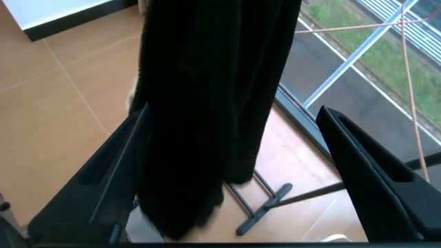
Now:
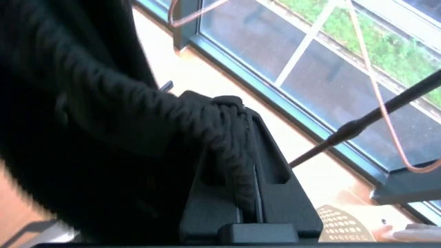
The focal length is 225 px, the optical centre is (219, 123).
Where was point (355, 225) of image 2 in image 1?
out of view
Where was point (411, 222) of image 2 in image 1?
out of view
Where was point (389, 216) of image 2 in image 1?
out of view
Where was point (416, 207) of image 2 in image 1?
out of view
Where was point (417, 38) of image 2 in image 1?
out of view
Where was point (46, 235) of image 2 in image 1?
hidden
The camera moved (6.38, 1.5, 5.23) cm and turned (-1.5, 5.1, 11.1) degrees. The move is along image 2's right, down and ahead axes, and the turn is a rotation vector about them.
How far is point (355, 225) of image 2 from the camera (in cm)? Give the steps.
In image 1: out of view, so can't triangulate
Depth ≈ 87.7 cm
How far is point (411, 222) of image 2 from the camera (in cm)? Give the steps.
In image 1: out of view, so can't triangulate
Depth ≈ 111.1 cm
